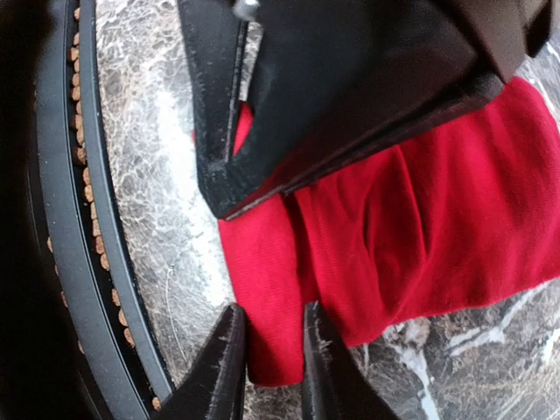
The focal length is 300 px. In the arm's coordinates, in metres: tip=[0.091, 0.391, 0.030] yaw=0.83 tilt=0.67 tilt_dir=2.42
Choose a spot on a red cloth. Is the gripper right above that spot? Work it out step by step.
Red cloth: at (440, 225)
Spot straight below the gripper: (275, 317)
Gap right in the image: about 0.056 m
Gap up in the image: about 0.026 m
Image right, in the arm's axes = (cos(yaw), sin(yaw)) = (cos(0.83), sin(0.83)) = (0.675, 0.738)
Image up, in the arm's axes = (-sin(yaw), cos(yaw)) = (-0.738, 0.675)
Move = gap right * image right + gap up * image up = 0.056 * (0.675, 0.738) + 0.026 * (-0.738, 0.675) = (0.019, 0.059) m
Target = tip + move = (0.091, 0.391) + (0.019, 0.059) = (0.110, 0.450) m
Distance to move = sqrt(0.019^2 + 0.059^2) = 0.062 m
Lined up (within 0.02 m)? 0.062 >= 0.02, so no
